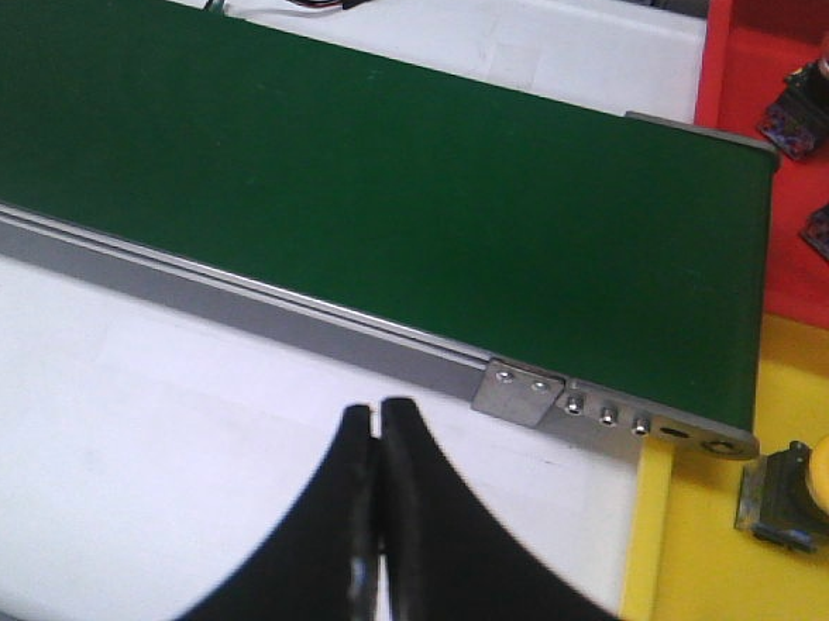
Distance from the end of the fingers to the yellow tray seen at column 695, row 568, please. Measure in m. -> 0.275
Is the yellow button seen at column 818, row 469 beyond where the jaws end up after a 0.2m advance along their pointing direction? Return a boolean. -> False
Please give the horizontal and the vertical move that line up the jaws with the yellow button seen at column 818, row 469. Measure in m. -> 0.169 to the right and 0.098 down
